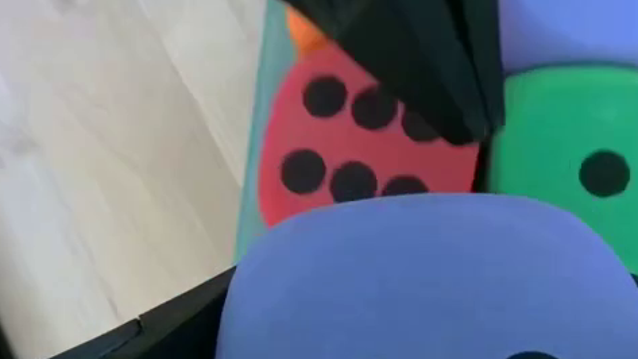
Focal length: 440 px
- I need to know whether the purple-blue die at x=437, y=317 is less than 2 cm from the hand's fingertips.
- No
